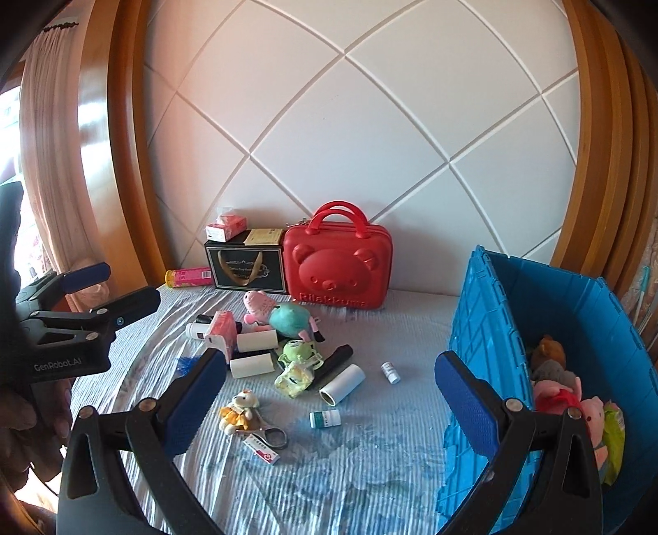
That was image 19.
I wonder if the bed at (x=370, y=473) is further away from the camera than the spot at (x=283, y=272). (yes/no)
No
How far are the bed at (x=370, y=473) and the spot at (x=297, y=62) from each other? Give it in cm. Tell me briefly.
approx 101.5 cm
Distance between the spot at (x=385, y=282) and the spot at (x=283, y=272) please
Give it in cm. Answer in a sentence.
I'd say 31.1 cm.
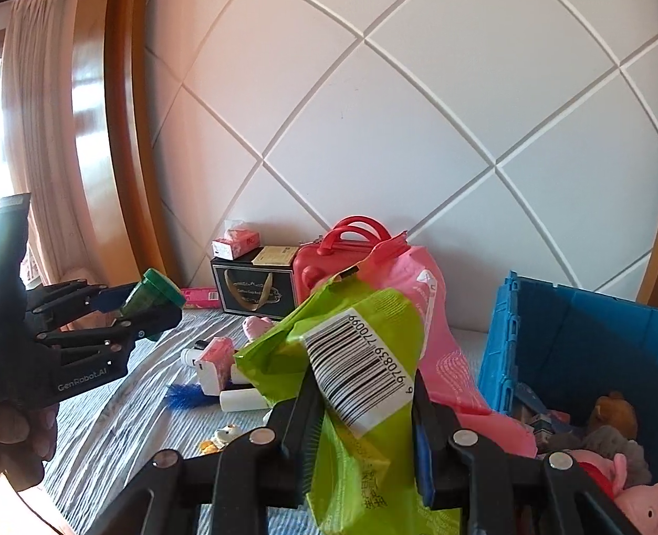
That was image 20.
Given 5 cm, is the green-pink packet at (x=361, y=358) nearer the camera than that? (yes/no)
No
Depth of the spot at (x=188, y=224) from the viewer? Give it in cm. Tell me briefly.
Looks like 109.6 cm.
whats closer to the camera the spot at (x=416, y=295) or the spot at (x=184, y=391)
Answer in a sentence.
That would be the spot at (x=416, y=295).
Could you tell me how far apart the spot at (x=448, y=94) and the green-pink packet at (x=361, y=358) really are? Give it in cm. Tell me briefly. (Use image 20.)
About 70.8 cm, straight-line.
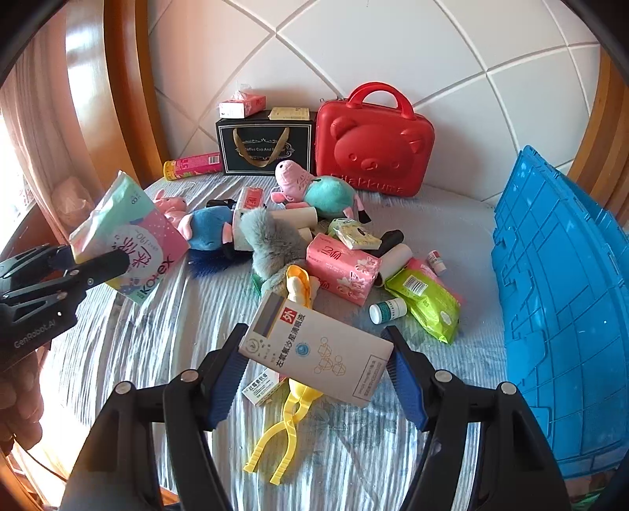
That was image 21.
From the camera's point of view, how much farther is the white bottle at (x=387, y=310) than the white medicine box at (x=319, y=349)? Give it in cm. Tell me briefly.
29.3 cm more distance.
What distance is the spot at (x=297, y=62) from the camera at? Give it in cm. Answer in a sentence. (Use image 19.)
Its depth is about 52.3 cm.
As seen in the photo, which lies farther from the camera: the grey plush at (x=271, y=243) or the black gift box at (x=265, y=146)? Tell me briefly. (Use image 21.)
Farther: the black gift box
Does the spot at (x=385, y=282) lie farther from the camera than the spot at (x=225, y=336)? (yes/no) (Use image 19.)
Yes
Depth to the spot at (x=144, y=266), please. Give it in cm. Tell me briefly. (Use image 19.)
91.1 cm or so.
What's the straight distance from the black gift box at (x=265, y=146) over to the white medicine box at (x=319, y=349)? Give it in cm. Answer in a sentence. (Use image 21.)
They're about 64.5 cm apart.
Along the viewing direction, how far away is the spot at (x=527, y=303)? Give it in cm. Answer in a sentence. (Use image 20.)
The spot at (x=527, y=303) sits about 46.5 cm away.
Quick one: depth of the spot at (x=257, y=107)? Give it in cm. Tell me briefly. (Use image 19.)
Close to 62.0 cm.
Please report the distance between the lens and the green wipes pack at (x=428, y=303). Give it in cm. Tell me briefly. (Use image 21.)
Approximately 38.4 cm.
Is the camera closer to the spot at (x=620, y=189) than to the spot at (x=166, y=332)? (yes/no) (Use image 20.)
Yes
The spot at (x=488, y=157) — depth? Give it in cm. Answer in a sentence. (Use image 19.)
I'd say 56.7 cm.
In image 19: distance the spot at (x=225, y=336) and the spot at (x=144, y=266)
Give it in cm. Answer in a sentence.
I get 71.0 cm.
